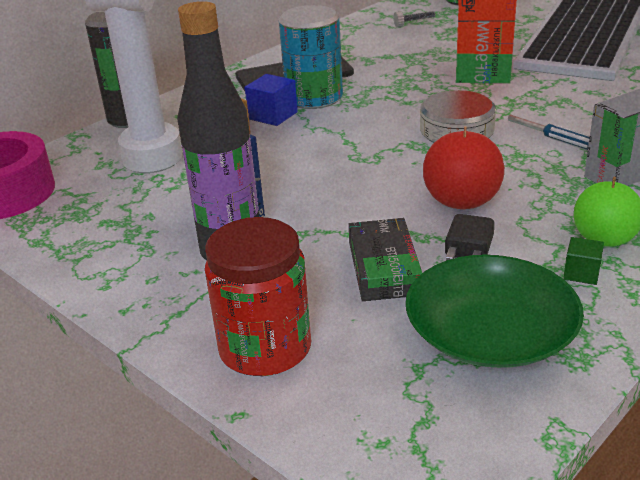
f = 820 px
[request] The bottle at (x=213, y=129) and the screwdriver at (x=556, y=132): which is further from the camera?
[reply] I think the screwdriver.
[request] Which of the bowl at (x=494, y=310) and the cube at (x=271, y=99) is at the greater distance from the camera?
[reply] I think the cube.
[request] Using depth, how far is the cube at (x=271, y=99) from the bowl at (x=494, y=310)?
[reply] It comes to 42.5 cm.
